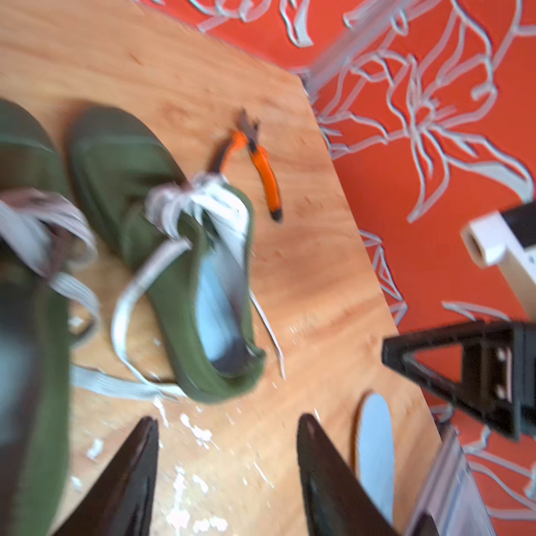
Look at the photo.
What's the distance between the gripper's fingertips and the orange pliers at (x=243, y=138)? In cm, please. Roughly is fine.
37 centimeters
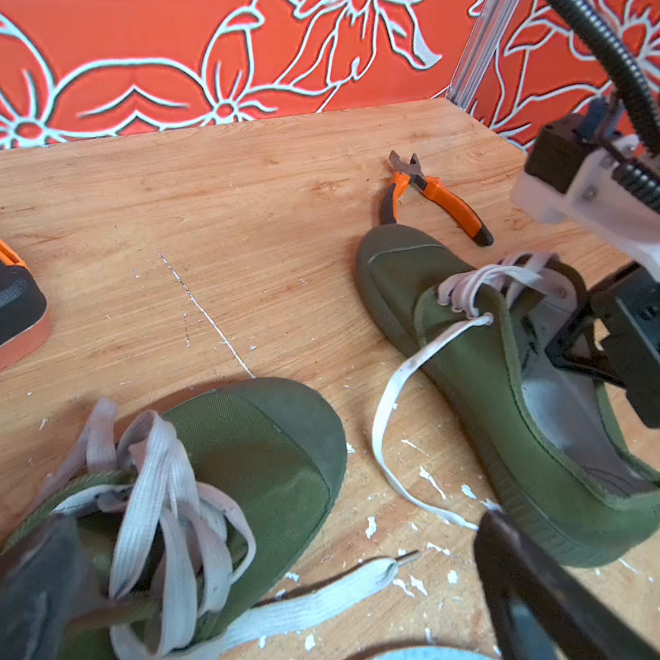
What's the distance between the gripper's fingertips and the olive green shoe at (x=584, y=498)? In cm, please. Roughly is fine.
21 centimeters
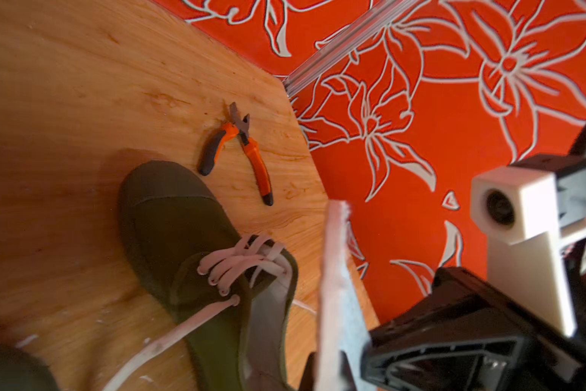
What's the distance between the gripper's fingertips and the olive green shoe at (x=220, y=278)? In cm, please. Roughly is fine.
13 centimeters
